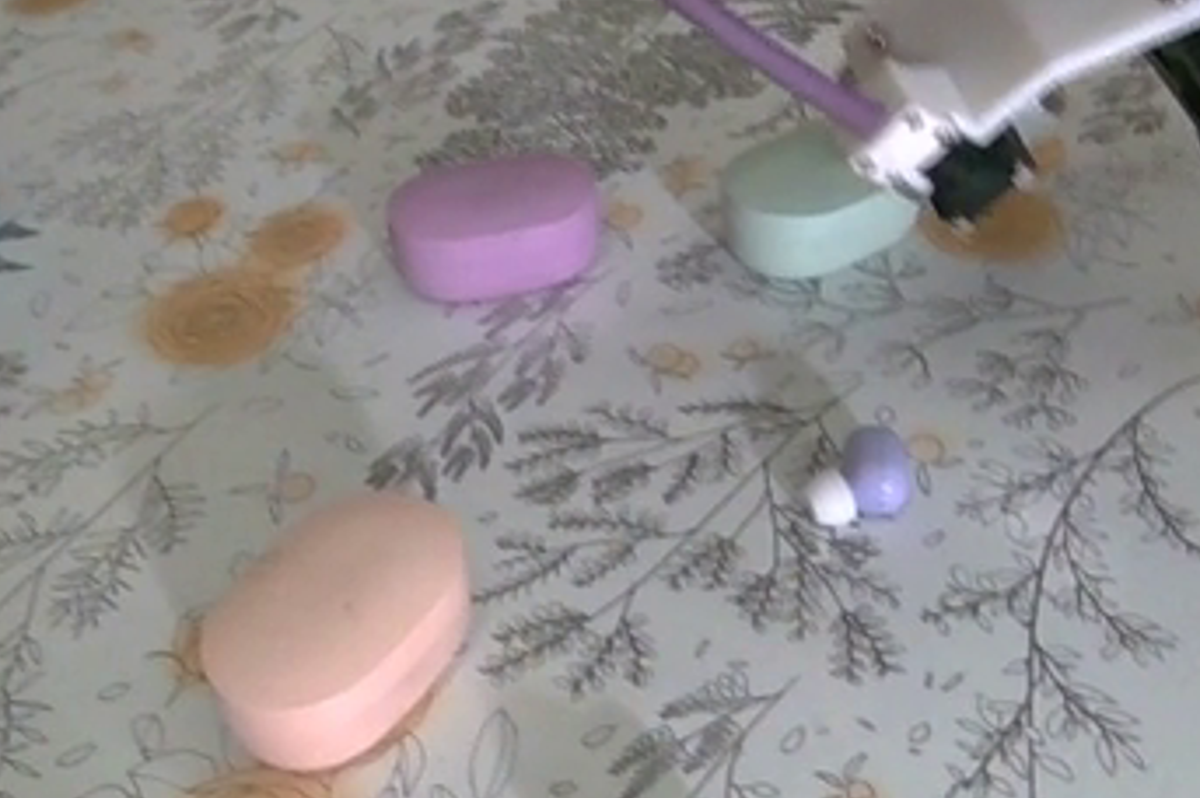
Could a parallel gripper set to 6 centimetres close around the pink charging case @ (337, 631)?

yes

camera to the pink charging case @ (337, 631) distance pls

259 millimetres

